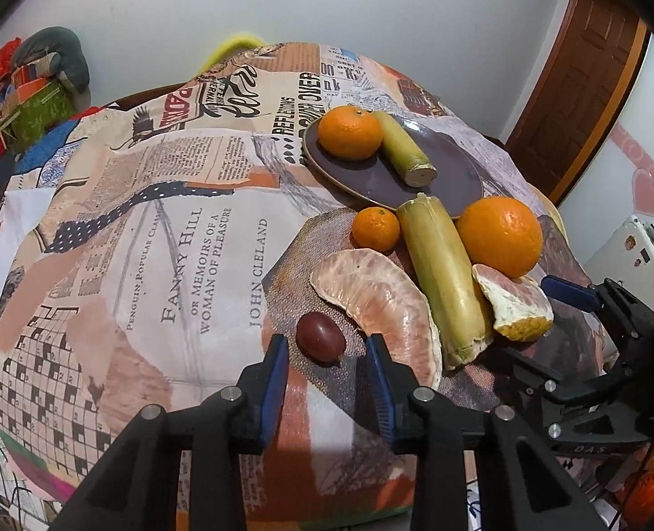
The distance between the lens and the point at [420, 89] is 22.1 in.
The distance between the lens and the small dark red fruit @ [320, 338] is 4.9 in.
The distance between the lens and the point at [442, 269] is 5.9 in.
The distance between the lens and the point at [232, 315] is 5.4 in.
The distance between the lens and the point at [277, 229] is 7.2 in.
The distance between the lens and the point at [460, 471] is 1.7 in.
